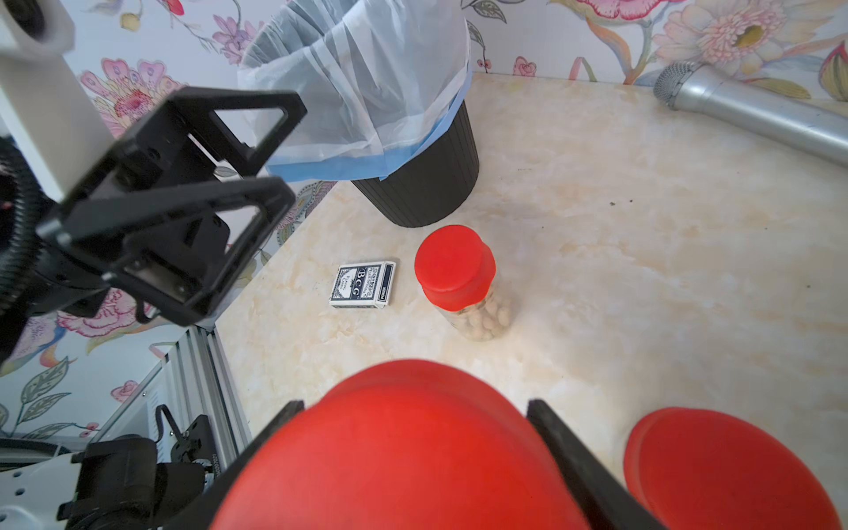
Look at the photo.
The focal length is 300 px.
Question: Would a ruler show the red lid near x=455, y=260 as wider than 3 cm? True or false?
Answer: true

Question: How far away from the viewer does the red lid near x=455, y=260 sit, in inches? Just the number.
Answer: 10

